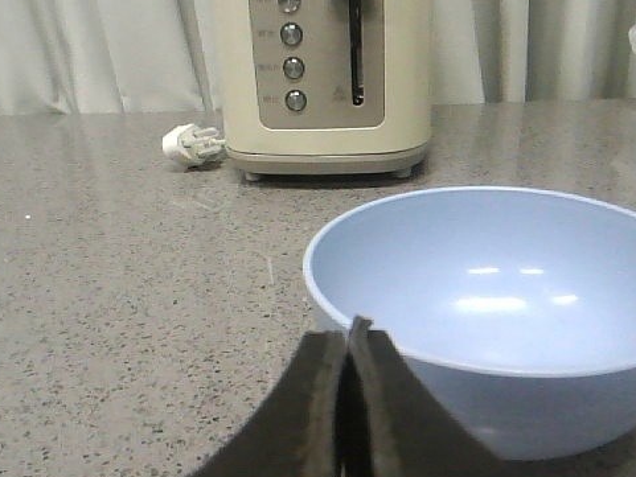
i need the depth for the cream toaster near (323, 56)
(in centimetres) 40.7 cm
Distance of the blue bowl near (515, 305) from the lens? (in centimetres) 27.6 cm
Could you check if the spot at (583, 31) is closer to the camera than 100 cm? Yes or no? Yes
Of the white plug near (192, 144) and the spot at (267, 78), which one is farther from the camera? The white plug near (192, 144)
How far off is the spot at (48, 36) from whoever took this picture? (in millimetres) 675 mm
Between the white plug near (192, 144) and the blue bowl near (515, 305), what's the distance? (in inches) 11.7 in
